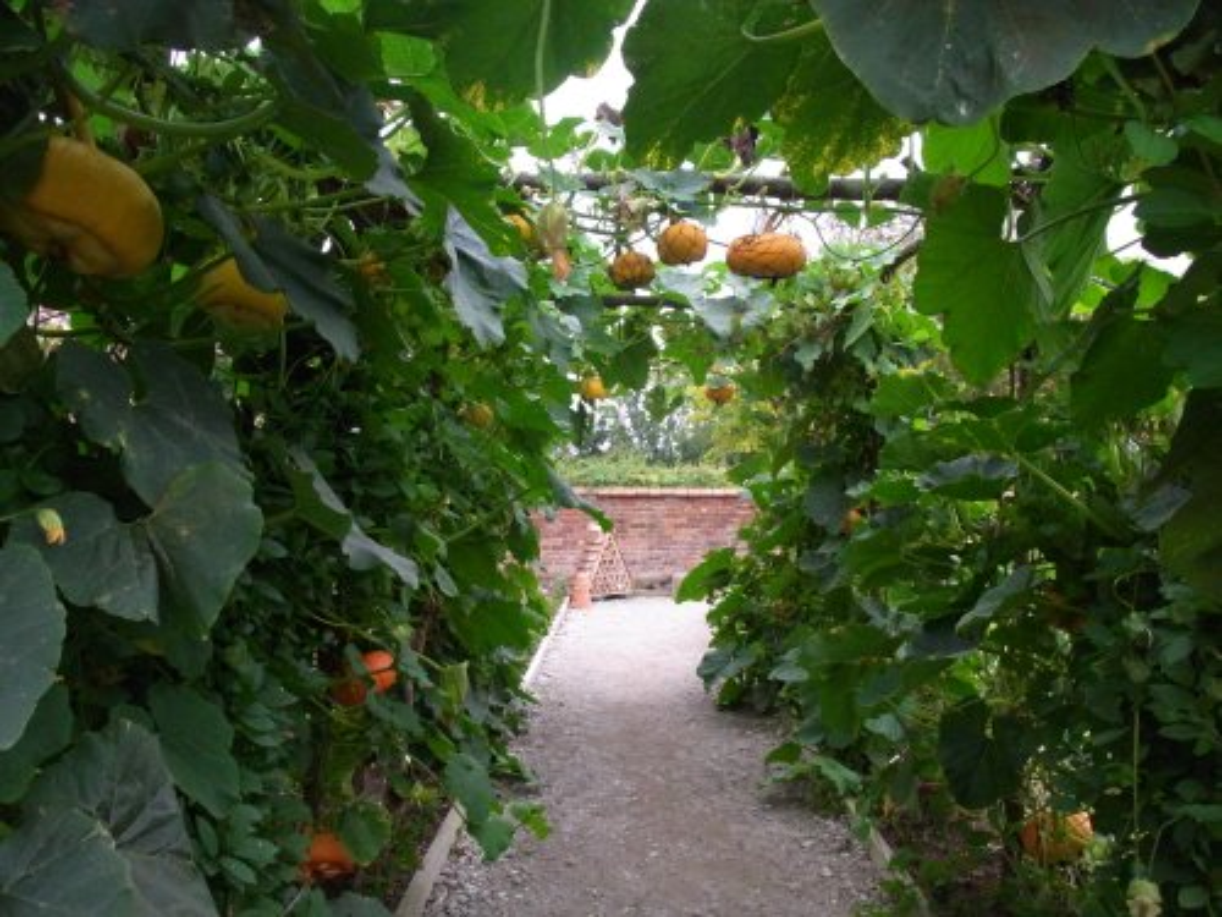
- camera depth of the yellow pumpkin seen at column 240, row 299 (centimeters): 305.1
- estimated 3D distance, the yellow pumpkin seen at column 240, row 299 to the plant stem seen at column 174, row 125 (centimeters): 39.1
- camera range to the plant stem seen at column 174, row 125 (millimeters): 2759
